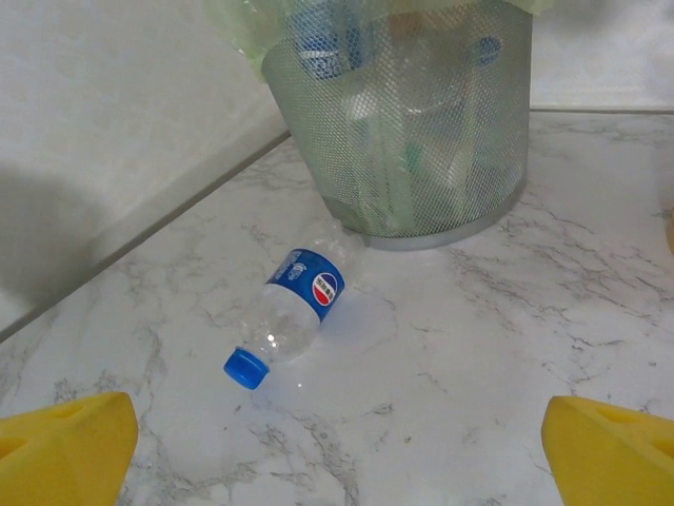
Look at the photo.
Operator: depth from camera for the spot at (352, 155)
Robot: 13.4 inches
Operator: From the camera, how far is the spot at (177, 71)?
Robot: 25.2 inches
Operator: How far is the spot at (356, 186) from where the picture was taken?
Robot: 14.5 inches
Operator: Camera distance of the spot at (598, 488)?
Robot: 3.0 inches
